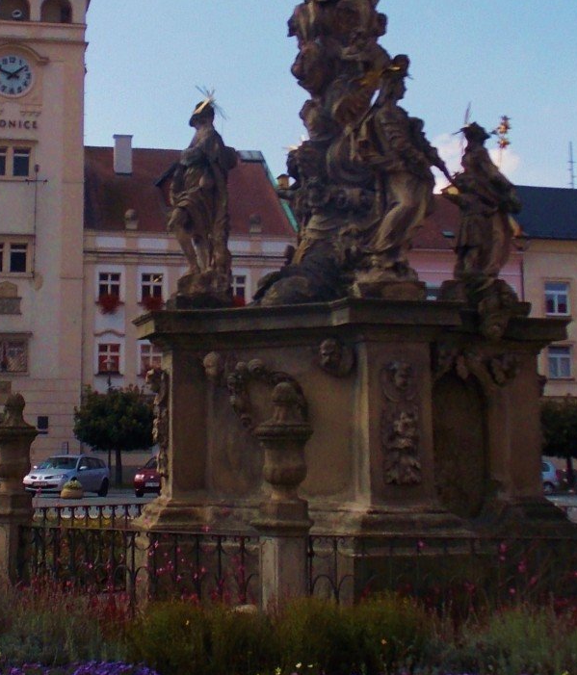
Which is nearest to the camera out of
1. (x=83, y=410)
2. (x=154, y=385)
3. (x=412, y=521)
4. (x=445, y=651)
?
(x=445, y=651)

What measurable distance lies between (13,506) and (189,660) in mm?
3595

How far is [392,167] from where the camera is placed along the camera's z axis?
10.6 metres

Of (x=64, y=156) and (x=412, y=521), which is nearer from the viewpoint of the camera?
(x=412, y=521)

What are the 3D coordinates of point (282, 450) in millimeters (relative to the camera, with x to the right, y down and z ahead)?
(-41, 761, 8387)

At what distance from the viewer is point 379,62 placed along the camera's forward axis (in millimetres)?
11528

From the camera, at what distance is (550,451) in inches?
2075

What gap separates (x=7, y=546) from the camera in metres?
10.4

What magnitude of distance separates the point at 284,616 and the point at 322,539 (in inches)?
79.0

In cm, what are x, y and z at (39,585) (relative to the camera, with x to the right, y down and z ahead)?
(-191, 191, 949)

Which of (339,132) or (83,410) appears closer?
(339,132)

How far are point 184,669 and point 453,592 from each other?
253 centimetres

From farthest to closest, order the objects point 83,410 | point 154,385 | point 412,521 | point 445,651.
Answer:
point 83,410, point 154,385, point 412,521, point 445,651

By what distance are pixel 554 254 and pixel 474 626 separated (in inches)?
2171

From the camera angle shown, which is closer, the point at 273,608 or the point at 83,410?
the point at 273,608

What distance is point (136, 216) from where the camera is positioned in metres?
61.8

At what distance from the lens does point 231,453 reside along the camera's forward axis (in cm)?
1072

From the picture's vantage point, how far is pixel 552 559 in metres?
9.84

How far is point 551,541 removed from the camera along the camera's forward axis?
10150 millimetres

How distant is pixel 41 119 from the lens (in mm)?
60304

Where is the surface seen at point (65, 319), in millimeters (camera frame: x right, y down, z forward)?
(-10670, -882, 59117)

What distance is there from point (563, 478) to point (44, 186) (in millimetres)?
27968

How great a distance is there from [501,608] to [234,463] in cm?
314
